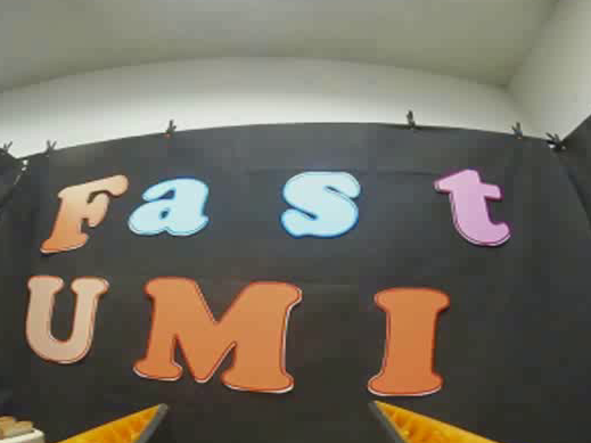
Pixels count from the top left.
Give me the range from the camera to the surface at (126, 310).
699 millimeters
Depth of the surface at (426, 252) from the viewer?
709 millimeters
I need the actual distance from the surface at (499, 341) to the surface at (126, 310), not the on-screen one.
762 millimeters
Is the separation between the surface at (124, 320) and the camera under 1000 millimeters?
yes
